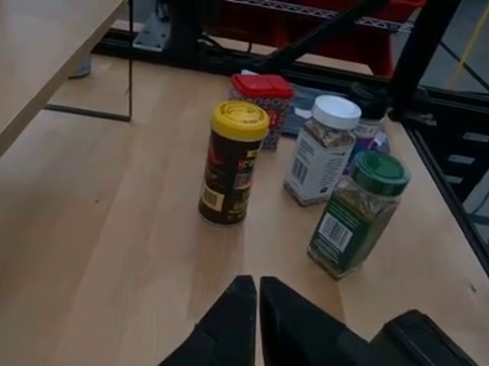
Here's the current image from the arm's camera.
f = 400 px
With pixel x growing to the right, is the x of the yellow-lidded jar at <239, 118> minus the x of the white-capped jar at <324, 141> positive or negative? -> Negative.
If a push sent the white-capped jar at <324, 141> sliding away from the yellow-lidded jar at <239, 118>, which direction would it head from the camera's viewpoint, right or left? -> Right.
